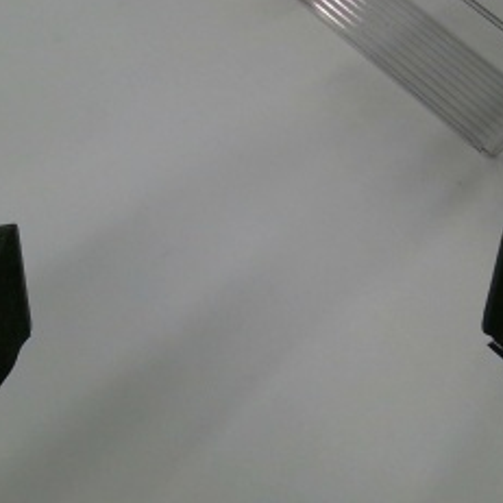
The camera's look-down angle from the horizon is 59°.
